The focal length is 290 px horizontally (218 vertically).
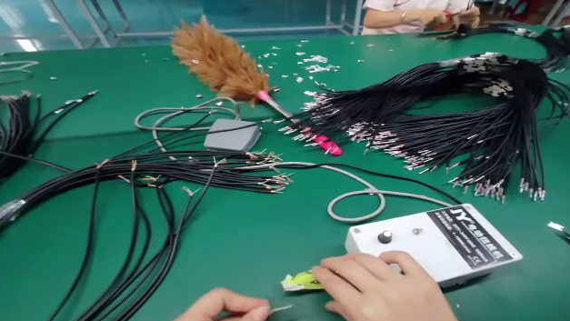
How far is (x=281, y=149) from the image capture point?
49.5 cm

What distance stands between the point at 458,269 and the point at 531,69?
598mm

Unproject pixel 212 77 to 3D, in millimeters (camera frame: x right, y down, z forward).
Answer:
(-165, -260, 689)

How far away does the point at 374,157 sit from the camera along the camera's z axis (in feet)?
1.530

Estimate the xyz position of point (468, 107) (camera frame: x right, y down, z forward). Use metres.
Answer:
(0.422, -0.164, 0.602)

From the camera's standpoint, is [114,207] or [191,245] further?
[191,245]

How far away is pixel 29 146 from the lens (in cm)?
54.8

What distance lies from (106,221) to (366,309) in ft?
1.131

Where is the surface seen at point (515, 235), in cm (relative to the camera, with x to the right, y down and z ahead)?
(30.9, 13.2, 34.9)

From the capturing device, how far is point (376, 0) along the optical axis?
103.0 cm

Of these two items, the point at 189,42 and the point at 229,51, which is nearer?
the point at 229,51

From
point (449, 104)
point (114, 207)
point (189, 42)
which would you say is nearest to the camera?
point (114, 207)

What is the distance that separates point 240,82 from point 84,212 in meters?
0.414

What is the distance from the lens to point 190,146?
50.6cm

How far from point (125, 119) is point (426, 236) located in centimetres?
58.7

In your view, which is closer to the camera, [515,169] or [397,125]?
[515,169]

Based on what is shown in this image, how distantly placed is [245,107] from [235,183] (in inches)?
10.43

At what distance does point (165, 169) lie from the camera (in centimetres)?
45.5

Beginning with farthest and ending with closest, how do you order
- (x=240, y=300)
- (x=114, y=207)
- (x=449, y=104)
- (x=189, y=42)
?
(x=189, y=42) → (x=449, y=104) → (x=114, y=207) → (x=240, y=300)

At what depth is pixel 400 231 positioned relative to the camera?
30.1cm

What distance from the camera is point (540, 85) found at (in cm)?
50.0

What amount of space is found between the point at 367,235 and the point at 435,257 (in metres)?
0.071

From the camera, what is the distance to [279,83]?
2.330ft
